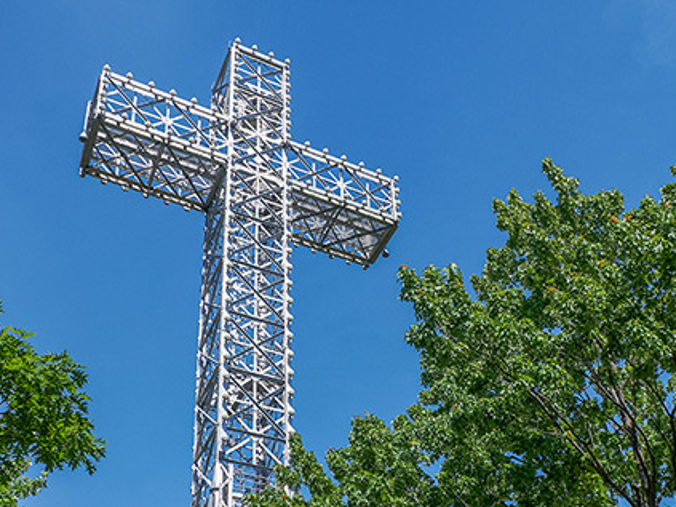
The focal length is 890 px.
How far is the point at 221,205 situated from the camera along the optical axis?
76.9 ft

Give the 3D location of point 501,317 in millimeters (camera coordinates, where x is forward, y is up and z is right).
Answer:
(12173, -874, 2230)

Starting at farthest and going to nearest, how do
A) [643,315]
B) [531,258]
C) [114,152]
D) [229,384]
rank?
[114,152]
[229,384]
[531,258]
[643,315]

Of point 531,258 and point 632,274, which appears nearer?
point 632,274

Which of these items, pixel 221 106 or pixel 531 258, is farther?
pixel 221 106

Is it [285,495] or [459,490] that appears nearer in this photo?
[459,490]

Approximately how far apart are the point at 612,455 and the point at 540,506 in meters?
1.41

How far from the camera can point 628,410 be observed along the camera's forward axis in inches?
487

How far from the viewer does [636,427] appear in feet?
38.4

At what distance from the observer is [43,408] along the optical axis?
9787mm

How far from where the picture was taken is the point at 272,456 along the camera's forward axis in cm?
1939

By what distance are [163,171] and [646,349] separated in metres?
16.2

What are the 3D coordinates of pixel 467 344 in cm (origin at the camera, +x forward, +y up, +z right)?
(1248, -128, 181)

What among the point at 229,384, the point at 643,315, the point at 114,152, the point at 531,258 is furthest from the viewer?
the point at 114,152

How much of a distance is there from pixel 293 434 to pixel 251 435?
217 centimetres

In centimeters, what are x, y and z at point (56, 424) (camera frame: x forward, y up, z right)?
(995, -189, -310)

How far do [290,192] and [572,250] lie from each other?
12.5 metres

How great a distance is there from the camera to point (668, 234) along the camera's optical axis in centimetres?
1144

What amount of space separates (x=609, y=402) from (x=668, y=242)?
2.69m

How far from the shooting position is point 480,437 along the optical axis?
12.7m

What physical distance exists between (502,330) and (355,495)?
4.01 m

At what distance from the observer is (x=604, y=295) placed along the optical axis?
1163 centimetres

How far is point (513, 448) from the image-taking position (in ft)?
39.6
